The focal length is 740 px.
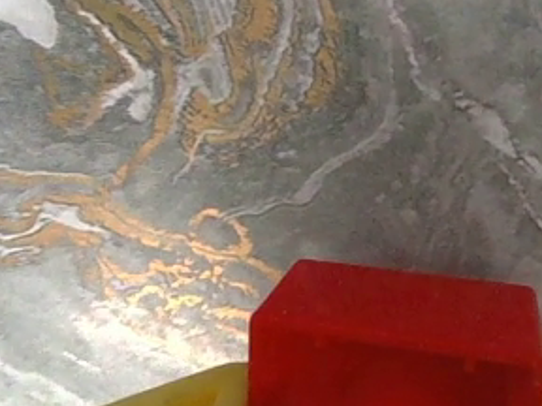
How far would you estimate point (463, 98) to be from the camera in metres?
0.097

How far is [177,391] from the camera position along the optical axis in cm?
8.5

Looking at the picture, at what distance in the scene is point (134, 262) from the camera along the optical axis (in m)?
0.118

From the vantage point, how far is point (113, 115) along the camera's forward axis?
11.3cm

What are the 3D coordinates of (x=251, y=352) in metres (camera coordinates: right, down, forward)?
(-0.002, 0.016, 0.085)

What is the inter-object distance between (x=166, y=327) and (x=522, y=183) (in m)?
0.059

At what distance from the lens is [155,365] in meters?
0.122

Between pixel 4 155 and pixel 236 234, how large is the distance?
0.039 metres

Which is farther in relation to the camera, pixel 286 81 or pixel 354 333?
pixel 286 81

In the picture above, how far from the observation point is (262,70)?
0.344 ft

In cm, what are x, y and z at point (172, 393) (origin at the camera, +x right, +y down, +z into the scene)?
(-1.0, 2.0, 8.4)

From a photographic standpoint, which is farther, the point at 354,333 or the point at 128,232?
the point at 128,232

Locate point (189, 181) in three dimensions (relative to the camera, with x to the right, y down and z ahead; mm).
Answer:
(-12, -3, 112)

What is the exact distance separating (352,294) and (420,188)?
0.065 feet

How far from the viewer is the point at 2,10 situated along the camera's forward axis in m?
0.114

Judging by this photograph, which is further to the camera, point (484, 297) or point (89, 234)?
point (89, 234)

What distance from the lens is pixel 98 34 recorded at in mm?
111

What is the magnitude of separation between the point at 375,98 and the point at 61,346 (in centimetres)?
6.5

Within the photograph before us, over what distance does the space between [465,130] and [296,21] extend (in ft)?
0.092

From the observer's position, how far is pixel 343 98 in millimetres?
102

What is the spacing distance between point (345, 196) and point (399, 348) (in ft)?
0.100
